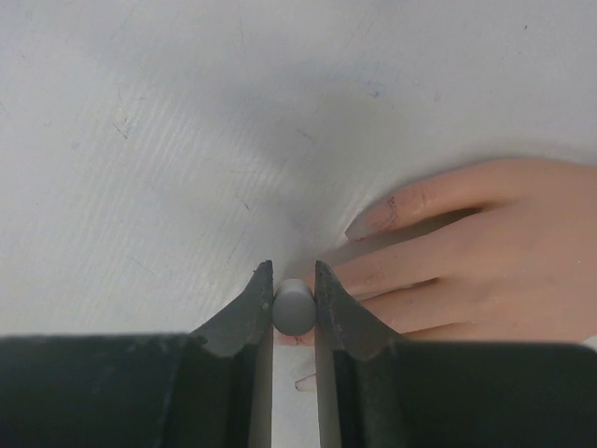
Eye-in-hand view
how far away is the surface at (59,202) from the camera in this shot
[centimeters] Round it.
Close to 17 centimeters.

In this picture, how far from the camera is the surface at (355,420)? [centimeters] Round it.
Depth: 6 centimeters.

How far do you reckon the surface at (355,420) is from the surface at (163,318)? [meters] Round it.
I get 0.15 meters.

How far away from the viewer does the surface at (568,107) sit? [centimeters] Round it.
17 centimeters.

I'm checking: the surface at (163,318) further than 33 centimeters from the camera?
no

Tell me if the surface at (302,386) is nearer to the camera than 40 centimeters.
yes

